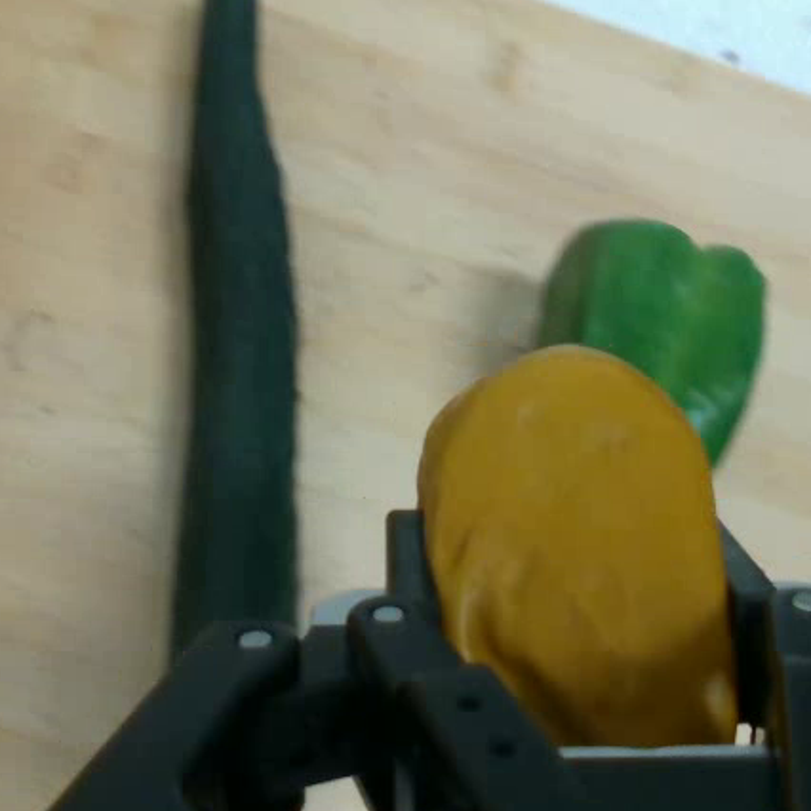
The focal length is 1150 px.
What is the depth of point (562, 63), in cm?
43.4
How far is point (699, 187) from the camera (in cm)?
42.7
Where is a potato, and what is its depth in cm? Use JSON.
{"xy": [579, 534], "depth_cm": 16.7}
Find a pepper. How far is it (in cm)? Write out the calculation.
Position in the image: (671, 322)
Opposite edges: (565, 247), (755, 375)
Span in pixels = √((755 − 565)² + (375 − 247)²) = 229 px
Physical span ≈ 7.0 cm
Depth = focal length × physical span ÷ span in pixels = 1150 × 7.0 ÷ 229 = 35.2 cm
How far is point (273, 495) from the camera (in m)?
0.339
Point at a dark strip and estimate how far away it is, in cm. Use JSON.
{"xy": [237, 360], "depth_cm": 34.8}
